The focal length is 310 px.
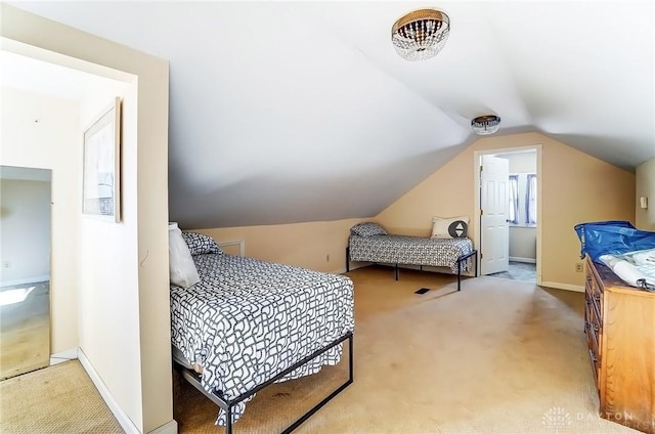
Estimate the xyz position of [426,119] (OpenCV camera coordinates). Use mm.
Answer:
(1079, -1068, 3336)

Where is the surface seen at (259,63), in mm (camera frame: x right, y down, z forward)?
(-404, -908, 1812)

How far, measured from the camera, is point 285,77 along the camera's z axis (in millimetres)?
1981

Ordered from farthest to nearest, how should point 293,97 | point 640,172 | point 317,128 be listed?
point 640,172 > point 317,128 > point 293,97

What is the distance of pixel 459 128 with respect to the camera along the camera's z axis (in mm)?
3928

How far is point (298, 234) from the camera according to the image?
4.57m

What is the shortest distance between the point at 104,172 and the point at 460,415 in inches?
97.5

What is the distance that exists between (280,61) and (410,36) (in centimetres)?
77

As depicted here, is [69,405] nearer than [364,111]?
Yes

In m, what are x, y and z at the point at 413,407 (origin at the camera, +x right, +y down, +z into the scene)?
(0.51, 1.12, 1.79)

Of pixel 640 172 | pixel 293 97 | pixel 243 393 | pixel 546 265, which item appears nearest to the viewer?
pixel 243 393

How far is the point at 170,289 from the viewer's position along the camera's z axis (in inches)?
68.4

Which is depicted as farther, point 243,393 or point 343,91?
point 343,91

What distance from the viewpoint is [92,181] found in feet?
6.68

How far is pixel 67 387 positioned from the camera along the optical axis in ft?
6.75

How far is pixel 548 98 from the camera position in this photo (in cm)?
244

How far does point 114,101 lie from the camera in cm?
165

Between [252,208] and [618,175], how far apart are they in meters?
4.52

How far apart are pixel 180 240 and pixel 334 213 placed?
3.10m

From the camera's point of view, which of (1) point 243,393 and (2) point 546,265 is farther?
(2) point 546,265

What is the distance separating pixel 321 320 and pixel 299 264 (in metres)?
2.73

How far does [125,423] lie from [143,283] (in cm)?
85

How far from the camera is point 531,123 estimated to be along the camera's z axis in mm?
3641
